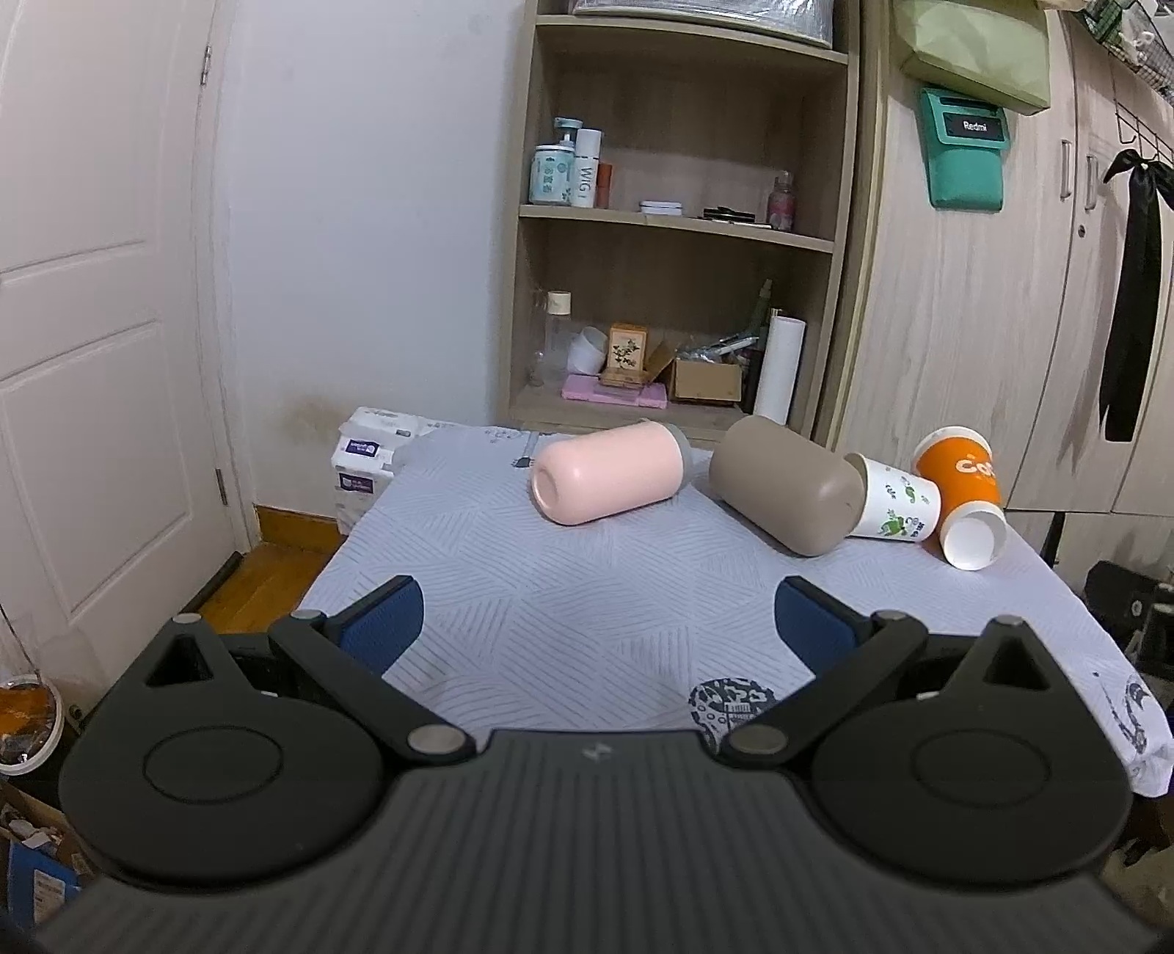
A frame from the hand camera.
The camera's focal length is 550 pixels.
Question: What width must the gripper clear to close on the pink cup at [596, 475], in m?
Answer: About 0.059 m.

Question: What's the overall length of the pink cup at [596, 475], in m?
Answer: About 0.124 m.

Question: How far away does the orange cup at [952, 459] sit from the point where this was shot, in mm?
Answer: About 415 mm.

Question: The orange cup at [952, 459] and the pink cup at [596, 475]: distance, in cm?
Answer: About 32.2 cm.

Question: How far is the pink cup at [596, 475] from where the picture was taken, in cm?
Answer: About 37.7 cm.

